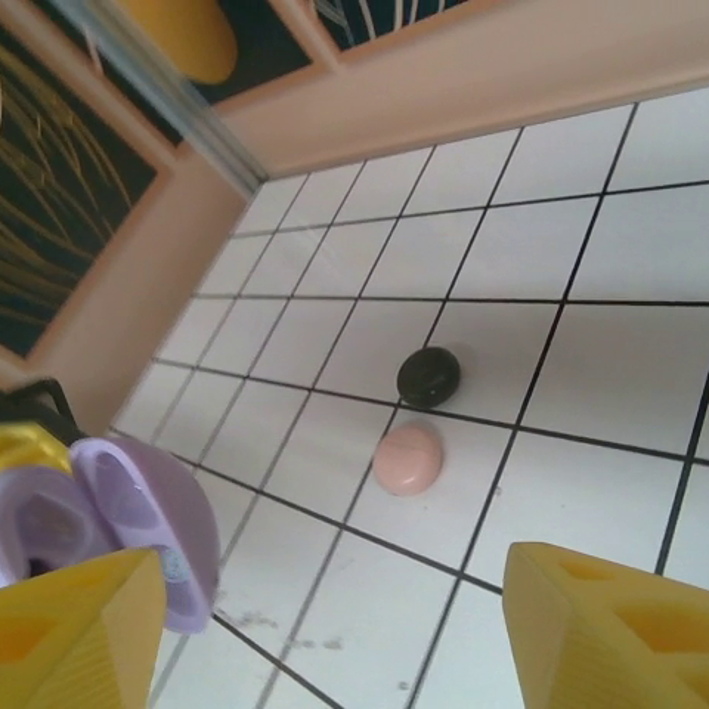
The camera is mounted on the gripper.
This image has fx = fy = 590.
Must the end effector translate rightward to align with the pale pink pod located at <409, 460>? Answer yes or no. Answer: Yes.
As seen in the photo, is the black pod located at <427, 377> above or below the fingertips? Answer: Above.
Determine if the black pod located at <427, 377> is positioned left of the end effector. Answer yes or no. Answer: No.
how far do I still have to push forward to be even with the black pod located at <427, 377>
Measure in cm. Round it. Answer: 31 centimeters.
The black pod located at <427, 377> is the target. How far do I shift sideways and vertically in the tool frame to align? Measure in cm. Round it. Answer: Right: 7 centimeters, then down: 13 centimeters.
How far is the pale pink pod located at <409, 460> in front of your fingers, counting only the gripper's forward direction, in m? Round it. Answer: 0.25 meters.
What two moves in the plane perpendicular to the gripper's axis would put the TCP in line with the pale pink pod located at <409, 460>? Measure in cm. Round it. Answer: Right: 6 centimeters, then down: 16 centimeters.
